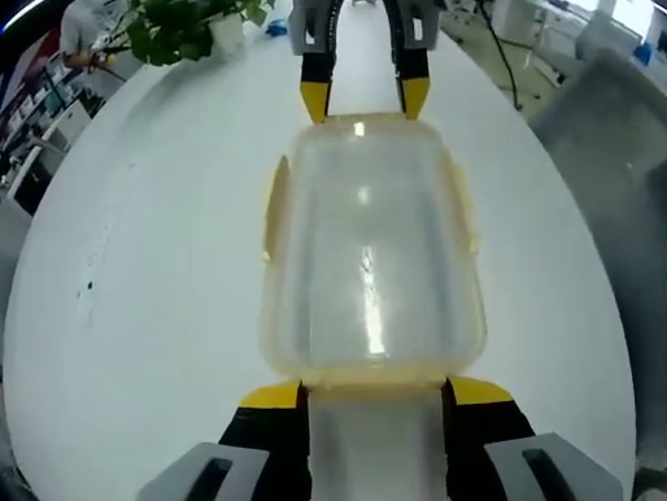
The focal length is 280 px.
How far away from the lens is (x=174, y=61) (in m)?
0.473

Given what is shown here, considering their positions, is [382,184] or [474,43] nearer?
[382,184]

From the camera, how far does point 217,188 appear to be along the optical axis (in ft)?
0.912

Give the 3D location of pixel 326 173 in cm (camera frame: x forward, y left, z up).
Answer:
(22.1, 0.7, 6.3)

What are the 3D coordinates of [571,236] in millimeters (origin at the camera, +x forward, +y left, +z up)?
(194, -230, 14)

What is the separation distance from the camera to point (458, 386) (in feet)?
0.282

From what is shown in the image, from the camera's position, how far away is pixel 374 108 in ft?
1.020

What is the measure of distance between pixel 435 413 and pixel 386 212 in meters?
0.150

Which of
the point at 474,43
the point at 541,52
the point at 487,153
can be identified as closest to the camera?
the point at 487,153

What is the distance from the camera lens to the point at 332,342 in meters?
0.177

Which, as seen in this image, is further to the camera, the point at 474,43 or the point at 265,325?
the point at 474,43

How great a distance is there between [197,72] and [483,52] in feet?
9.163

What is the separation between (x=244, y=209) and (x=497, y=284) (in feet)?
0.771

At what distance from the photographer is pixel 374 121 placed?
0.636 feet

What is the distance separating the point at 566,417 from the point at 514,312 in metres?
0.104

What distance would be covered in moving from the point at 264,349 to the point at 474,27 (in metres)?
4.213

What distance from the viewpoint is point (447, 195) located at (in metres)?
0.203

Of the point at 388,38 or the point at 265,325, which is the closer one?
the point at 265,325

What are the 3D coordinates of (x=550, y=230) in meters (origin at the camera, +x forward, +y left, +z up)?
(0.201, -0.204, 0.020)

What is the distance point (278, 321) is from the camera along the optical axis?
19.0 cm

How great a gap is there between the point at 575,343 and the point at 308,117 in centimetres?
37.4

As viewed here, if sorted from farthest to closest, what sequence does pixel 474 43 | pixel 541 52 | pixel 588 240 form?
1. pixel 474 43
2. pixel 541 52
3. pixel 588 240

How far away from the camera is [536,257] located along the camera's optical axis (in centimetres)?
19.1
